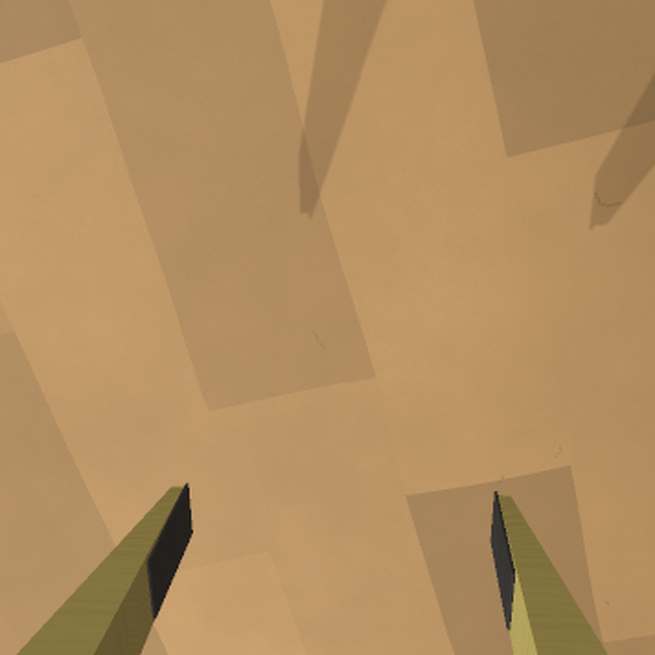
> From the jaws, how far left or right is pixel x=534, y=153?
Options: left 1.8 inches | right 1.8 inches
right 1.8 inches
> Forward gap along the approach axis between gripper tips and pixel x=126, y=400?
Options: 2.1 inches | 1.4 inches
2.1 inches
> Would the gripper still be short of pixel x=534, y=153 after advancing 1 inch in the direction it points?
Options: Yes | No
Yes
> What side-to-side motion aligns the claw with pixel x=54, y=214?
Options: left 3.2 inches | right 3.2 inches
left 3.2 inches
